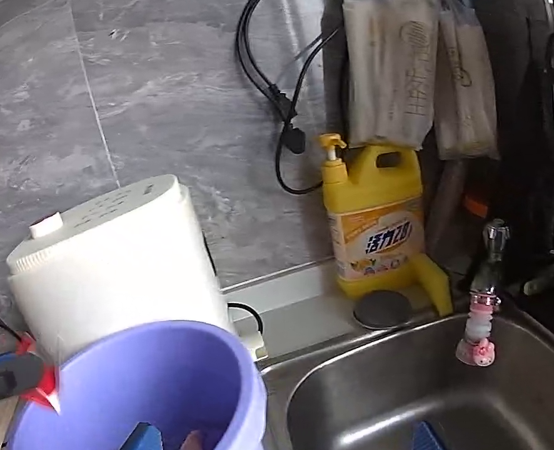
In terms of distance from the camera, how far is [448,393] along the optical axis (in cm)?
50.3

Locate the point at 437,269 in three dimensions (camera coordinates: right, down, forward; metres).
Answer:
(0.219, 0.054, 0.492)

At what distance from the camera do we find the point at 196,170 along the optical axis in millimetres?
524

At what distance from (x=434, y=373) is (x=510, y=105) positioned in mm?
416

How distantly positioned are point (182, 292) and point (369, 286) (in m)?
0.305

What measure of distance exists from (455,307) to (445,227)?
142 mm

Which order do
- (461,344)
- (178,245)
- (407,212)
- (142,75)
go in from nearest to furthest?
(178,245), (461,344), (142,75), (407,212)

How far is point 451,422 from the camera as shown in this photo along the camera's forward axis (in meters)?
0.470

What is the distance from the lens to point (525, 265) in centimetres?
45.0

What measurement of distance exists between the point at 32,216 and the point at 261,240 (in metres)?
0.346

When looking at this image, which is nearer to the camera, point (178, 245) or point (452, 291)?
point (178, 245)

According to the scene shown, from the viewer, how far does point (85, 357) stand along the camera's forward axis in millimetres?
281

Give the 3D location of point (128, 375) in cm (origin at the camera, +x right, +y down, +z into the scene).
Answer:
(-13.2, 12.5, 29.9)

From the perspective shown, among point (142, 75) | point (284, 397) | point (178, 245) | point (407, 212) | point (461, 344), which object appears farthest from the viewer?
point (407, 212)

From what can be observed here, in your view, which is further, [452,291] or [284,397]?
[452,291]

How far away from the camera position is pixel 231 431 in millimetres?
177

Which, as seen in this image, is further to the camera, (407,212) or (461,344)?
(407,212)

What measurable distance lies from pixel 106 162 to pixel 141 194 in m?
0.162

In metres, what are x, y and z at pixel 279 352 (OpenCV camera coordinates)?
(0.003, 0.167, 0.485)

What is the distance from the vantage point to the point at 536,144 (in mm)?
449

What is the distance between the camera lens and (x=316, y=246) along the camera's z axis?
595 mm

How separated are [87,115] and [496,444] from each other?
72.5 centimetres

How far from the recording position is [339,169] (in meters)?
0.500
